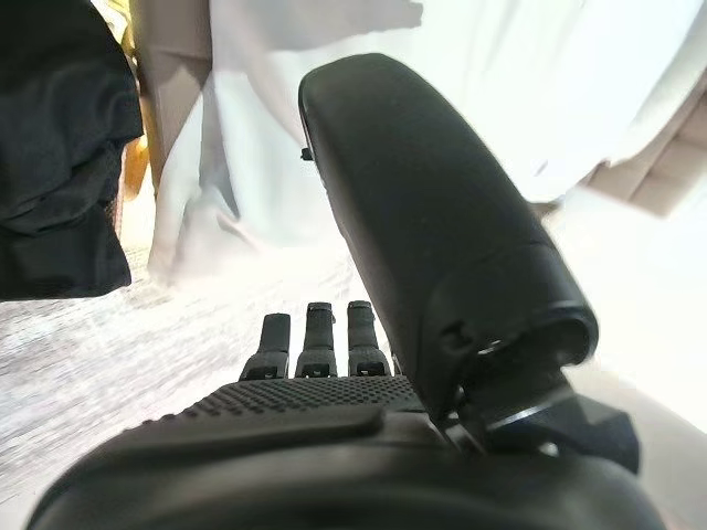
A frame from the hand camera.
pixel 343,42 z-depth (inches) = 17.7
